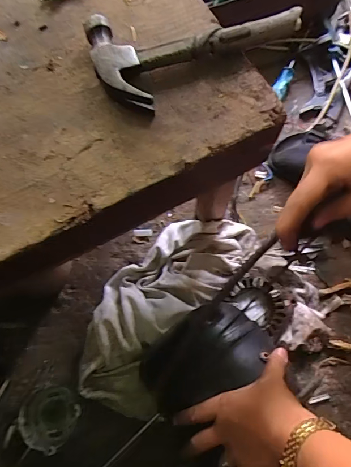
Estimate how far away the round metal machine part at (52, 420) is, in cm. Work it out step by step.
Opposite edges: (68, 388), (28, 448)
Physical size parallel to the image plane ≈ 10.7 cm
Size in the image = √((68 − 28)² + (448 − 388)²) = 72 px
Focal length ≈ 350 px
Distance = focal length × physical size / size in the image = 350 × 10.7 / 72 = 52.0 cm
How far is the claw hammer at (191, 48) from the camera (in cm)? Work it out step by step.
Opposite edges: (85, 33), (300, 26)
Physical size parallel to the image plane ≈ 20.9 cm
Size in the image = √((300 − 85)² + (33 − 26)²) = 215 px
Distance = focal length × physical size / size in the image = 350 × 20.9 / 215 = 34.0 cm
